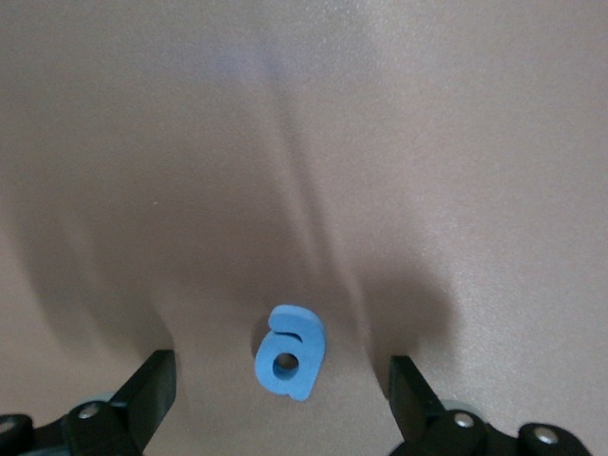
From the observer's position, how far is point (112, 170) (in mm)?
137

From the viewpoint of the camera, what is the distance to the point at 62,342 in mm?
150

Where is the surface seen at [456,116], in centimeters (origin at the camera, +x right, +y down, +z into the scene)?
(5.1, -3.9, 12.5)

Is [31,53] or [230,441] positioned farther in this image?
[230,441]

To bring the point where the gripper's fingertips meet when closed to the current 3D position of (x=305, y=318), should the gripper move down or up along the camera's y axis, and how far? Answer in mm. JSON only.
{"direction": "up", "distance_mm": 31}

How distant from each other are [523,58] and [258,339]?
136mm

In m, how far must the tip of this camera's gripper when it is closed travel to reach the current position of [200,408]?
0.04

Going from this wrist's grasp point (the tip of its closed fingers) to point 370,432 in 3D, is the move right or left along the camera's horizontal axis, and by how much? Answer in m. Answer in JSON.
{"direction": "right", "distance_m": 0.036}

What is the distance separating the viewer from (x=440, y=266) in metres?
0.13

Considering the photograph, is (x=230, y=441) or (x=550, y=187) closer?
(x=550, y=187)

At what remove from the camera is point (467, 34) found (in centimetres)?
12.0

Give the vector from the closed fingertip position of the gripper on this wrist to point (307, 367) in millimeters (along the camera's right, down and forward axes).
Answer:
(10, -12, -28)

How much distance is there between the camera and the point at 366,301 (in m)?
0.14

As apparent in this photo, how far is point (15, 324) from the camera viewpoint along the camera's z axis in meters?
0.15

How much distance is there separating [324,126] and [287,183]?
0.078 feet

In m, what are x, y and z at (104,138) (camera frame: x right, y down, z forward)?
(-0.075, -0.035, 0.135)

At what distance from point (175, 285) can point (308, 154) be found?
7.2 cm

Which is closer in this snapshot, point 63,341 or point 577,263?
point 577,263

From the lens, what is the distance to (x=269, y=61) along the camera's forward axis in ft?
0.41

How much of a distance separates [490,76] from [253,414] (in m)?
0.15

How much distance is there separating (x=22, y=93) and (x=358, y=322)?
5.94 inches

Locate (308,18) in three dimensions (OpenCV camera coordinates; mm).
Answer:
(0, -72, 123)

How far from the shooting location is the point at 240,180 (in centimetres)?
13.4

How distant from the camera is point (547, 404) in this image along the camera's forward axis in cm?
14.0

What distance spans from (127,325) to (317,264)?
0.265ft
